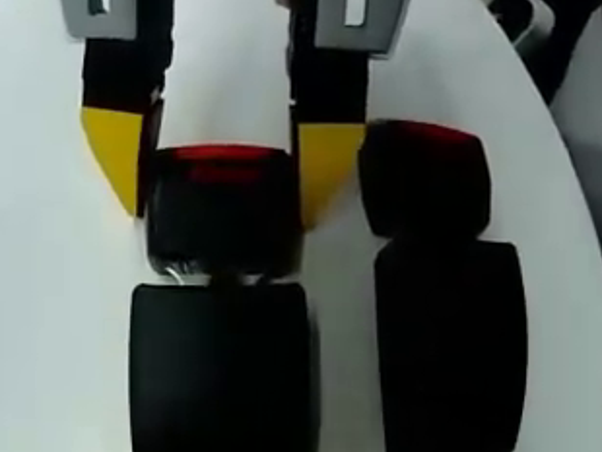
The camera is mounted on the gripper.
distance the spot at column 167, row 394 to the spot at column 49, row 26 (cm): 23.2
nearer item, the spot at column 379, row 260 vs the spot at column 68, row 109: spot at column 379, row 260
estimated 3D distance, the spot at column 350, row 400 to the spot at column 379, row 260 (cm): 4.9
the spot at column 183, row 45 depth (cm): 20.1
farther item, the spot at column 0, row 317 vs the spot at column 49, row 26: spot at column 49, row 26
